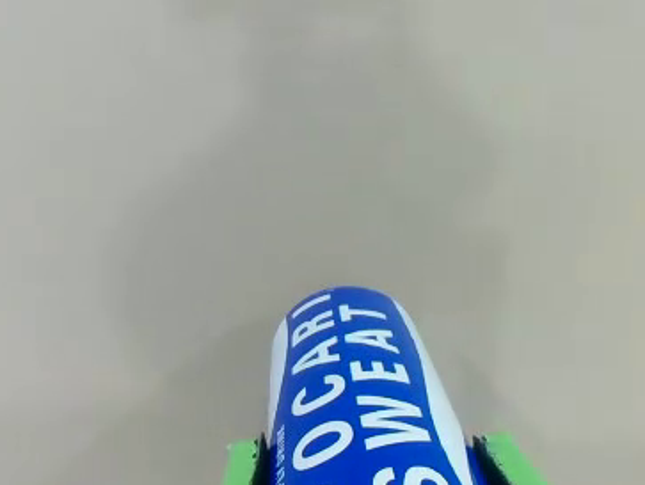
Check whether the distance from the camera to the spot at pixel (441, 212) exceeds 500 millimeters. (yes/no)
no

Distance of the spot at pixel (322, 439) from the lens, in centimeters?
12.3 centimeters

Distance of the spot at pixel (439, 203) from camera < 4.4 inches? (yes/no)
no

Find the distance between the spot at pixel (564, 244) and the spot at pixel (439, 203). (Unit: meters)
0.059 meters

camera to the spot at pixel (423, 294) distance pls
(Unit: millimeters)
254 millimeters

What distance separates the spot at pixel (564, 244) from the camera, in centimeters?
25.7 centimeters

